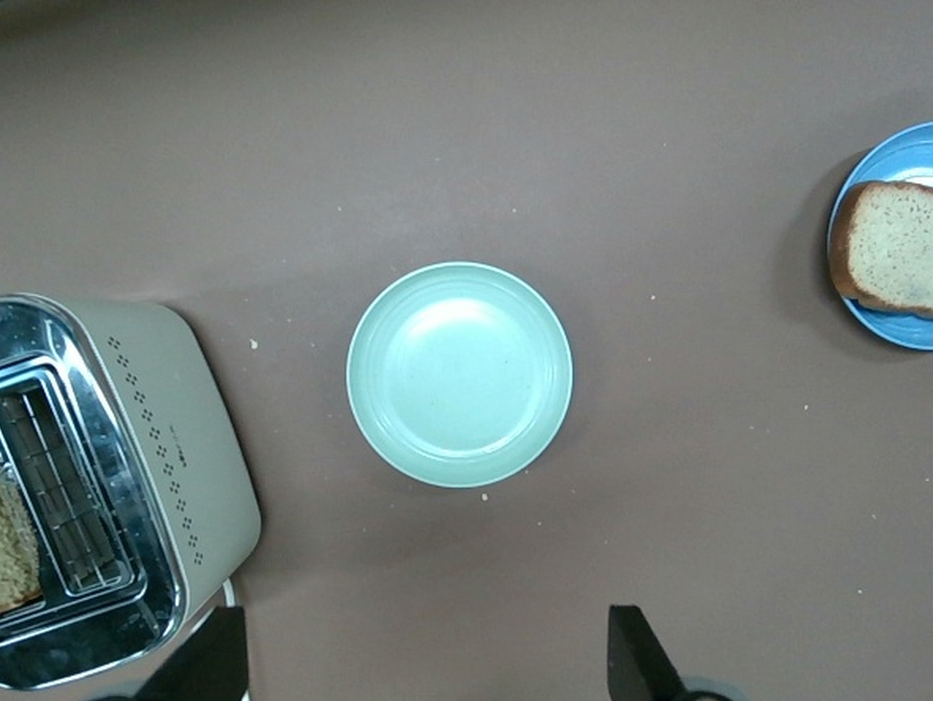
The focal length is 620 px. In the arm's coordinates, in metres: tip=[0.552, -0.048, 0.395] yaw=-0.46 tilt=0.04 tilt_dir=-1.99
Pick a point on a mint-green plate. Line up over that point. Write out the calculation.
Mint-green plate: at (457, 356)
Going straight down, the gripper lands at: (457, 400)
Offset right in the picture ≈ 0.001 m
Offset up in the picture ≈ 0.040 m
Picture right, in the arm's axes = (cos(yaw), sin(yaw)) = (cos(-0.46), sin(-0.46)) = (0.896, -0.444)
Picture up, in the arm's axes = (-sin(yaw), cos(yaw)) = (0.444, 0.896)
Move = offset right × picture right + offset up × picture up = 0.001 × (0.896, -0.444) + 0.040 × (0.444, 0.896) = (0.019, 0.035) m
New position = tip + move = (0.552, -0.048) + (0.019, 0.035) = (0.571, -0.013) m
Length of the move = √(0.019² + 0.035²) = 0.040 m
Lined up before the move (within 0.02 m)? 0.040 ≥ 0.02, so no
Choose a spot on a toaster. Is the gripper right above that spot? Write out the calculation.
Toaster: at (92, 404)
Going straight down, the gripper lands at: (457, 400)
Offset right in the picture ≈ -0.224 m
Offset up in the picture ≈ 0.028 m
Picture right, in the arm's axes = (cos(yaw), sin(yaw)) = (cos(-0.46), sin(-0.46)) = (0.896, -0.444)
Picture up, in the arm's axes = (-sin(yaw), cos(yaw)) = (0.444, 0.896)
Move = offset right × picture right + offset up × picture up = -0.224 × (0.896, -0.444) + 0.028 × (0.444, 0.896) = (-0.188, 0.125) m
New position = tip + move = (0.552, -0.048) + (-0.188, 0.125) = (0.364, 0.077) m
Length of the move = √((-0.188)² + 0.125²) = 0.226 m
Lined up (within 0.02 m)? 0.226 ≥ 0.02, so no
